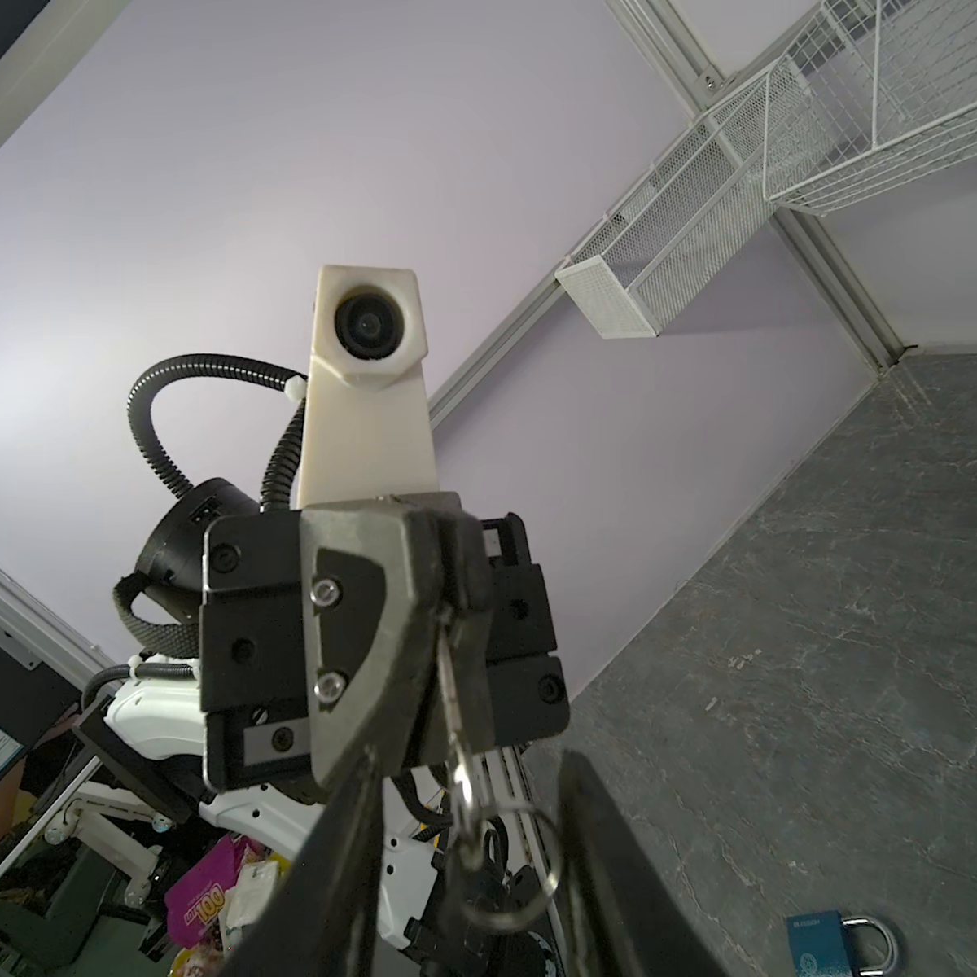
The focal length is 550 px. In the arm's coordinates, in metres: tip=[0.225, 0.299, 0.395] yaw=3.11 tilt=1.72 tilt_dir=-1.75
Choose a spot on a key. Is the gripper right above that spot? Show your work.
Key: pixel (453, 676)
Spot straight below the gripper: (462, 782)
Offset right in the picture ≈ 0.010 m
Offset up in the picture ≈ 0.006 m
Picture right, in the arm's axes = (cos(yaw), sin(yaw)) = (cos(3.11), sin(3.11)) = (-1.000, 0.032)
Picture up, in the arm's axes = (-sin(yaw), cos(yaw)) = (-0.032, -1.000)
Move = offset right × picture right + offset up × picture up = 0.010 × (-1.000, 0.032) + 0.006 × (-0.032, -1.000) = (-0.010, -0.006) m
New position = tip + move = (0.225, 0.299) + (-0.010, -0.006) = (0.215, 0.293) m
Length of the move = √((-0.010)² + (-0.006)²) = 0.012 m
Lined up (within 0.02 m)? 0.012 < 0.02, so yes
